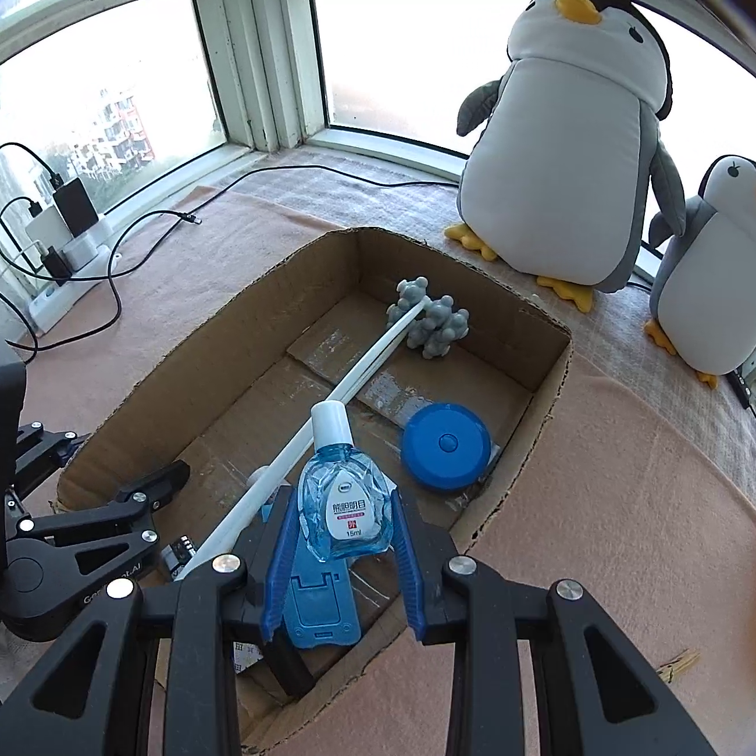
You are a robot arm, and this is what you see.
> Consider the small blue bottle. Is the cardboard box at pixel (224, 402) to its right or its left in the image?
Left.
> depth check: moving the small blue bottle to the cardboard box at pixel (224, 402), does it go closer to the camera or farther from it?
Farther.
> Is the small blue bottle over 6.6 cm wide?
No.
